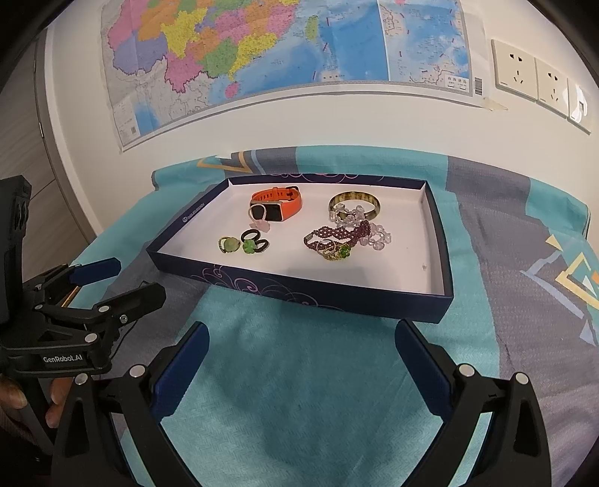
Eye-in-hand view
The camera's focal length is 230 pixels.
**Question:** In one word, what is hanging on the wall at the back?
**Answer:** Map

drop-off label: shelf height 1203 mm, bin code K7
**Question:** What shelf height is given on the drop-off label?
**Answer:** The shelf height is given as 1203 mm.

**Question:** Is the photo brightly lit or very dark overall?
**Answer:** Fairly brightly lit

**Question:** How far from the camera would you say the orange smartwatch at x=277, y=204 is?
**Answer:** 255 millimeters

**Question:** which of the spot at pixel x=235, y=116 and the spot at pixel x=176, y=145 does the camera see from farther away
**Answer:** the spot at pixel x=176, y=145

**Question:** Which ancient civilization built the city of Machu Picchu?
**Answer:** Machu Picchu was built by the Inca civilization.

**Question:** Work out how far the dark blue tray at x=300, y=292 is from the camera's viewpoint.
**Answer:** 166 millimeters

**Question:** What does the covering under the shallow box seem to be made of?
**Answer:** Woven fabric

